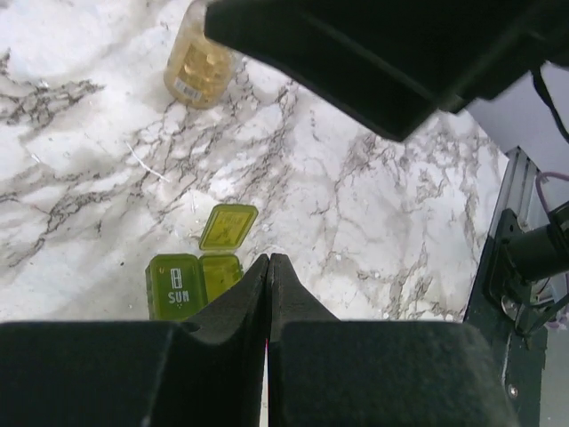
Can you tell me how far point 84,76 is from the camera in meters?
0.25

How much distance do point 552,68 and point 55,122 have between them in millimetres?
715

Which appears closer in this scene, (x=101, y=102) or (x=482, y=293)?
(x=101, y=102)

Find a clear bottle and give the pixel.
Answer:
(185, 86)

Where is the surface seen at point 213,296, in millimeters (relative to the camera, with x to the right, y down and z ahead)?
(-45, 48, 213)

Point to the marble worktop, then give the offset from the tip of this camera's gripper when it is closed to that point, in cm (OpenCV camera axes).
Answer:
(373, 205), offset (9.8, -3.2, 21.9)

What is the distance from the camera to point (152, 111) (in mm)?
272

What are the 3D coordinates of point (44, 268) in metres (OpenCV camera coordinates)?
(-0.134, 0.028, 0.190)

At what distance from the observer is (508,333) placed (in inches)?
15.60

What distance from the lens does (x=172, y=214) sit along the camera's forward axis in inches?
9.59

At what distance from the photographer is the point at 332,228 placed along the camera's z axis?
321 mm

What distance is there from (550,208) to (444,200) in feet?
1.13

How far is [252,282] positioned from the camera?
10.9 cm

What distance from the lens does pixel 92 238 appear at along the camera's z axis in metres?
0.21

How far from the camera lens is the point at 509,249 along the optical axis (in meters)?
0.45

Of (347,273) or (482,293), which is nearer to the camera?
(347,273)

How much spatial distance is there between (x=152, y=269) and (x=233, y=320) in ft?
0.45

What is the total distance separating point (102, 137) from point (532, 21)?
246 millimetres

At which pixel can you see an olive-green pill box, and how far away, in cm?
[178,287], 20.0 cm

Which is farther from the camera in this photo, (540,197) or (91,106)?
(540,197)
